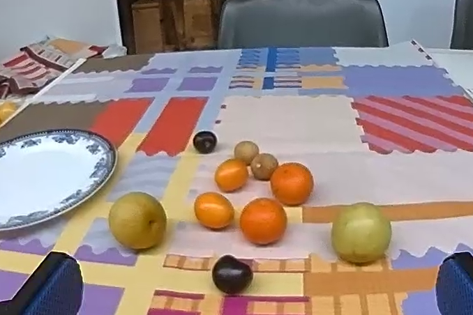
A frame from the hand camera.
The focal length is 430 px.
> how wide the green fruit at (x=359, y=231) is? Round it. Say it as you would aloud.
five centimetres
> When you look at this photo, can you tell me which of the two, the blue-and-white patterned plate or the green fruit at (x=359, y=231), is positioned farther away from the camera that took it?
the blue-and-white patterned plate
